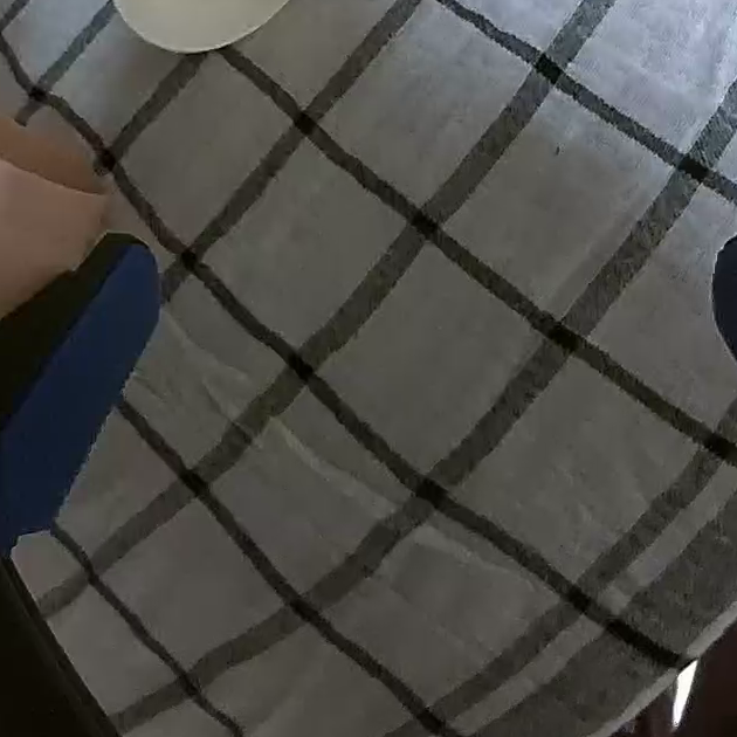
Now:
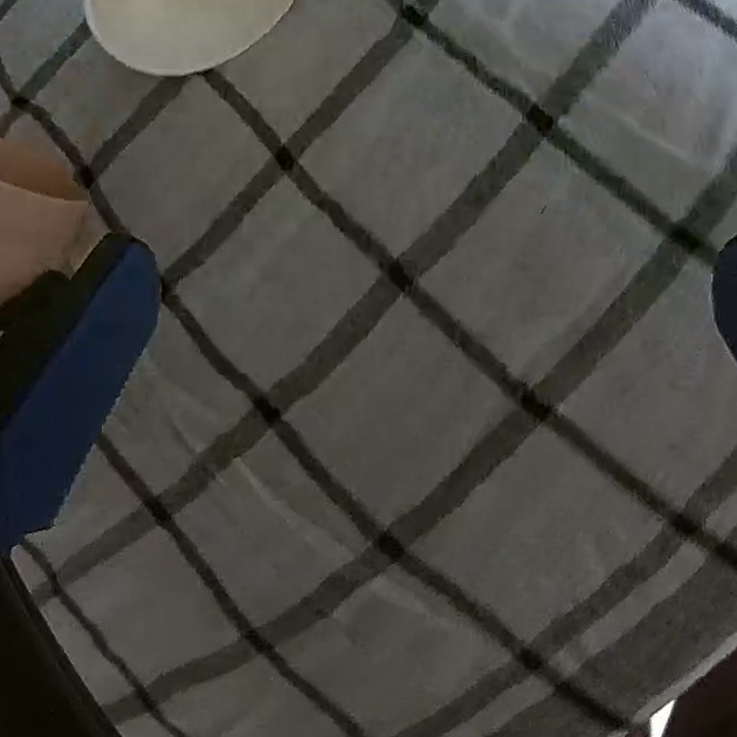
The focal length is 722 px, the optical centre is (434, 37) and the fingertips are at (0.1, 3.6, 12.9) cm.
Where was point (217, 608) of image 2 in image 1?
[259, 576]
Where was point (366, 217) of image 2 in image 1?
[388, 171]
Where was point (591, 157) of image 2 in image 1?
[599, 100]
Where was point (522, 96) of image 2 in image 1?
[529, 49]
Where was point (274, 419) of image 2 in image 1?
[308, 375]
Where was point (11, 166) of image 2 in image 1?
[29, 157]
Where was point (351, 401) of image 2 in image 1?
[384, 352]
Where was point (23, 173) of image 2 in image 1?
[42, 163]
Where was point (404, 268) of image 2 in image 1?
[428, 217]
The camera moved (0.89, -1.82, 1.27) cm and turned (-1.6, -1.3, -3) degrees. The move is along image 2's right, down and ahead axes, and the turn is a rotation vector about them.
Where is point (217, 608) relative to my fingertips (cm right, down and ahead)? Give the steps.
Same point in image 1: (259, 576)
Lens distortion: too large to triangulate
Estimated depth ≈ 15.9 cm
Right of the camera ≈ -6.5 cm
Down from the camera ≈ 17.2 cm
From the fingertips = (right, down, depth) - fingertips = (-6.5, 17.2, 15.9) - (0.1, 3.6, 12.9) = (-6.6, 13.6, 3.0) cm
If I closed now, would that point be between the fingertips? no
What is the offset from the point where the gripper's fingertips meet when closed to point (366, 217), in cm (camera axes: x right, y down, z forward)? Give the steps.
Same point in image 1: (388, 171)
Lens distortion: small
With the camera's turn undone = (388, 171) rotated by (1.6, 1.3, 3) degrees = (398, 148)
Parallax in y = 148 - 217 = -69 px
Pixels from centre = 148 - 37 = 111 px
Depth = (focal length · move down - pixels from centre · move ahead) / parallax = (722 · (-1.82) - 111 · 1.27) / (-69) = (-1314.04 - 140.97) / (-69) = -1455.01 / (-69) = 21.1 cm
Right of the camera ≈ -2.0 cm
Down from the camera ≈ 5.4 cm
From the fingertips = (right, down, depth) - fingertips = (-2.0, 5.4, 21.1) - (0.1, 3.6, 12.9) = (-2.1, 1.8, 8.2) cm
If I closed now, would that point be between the fingertips? no
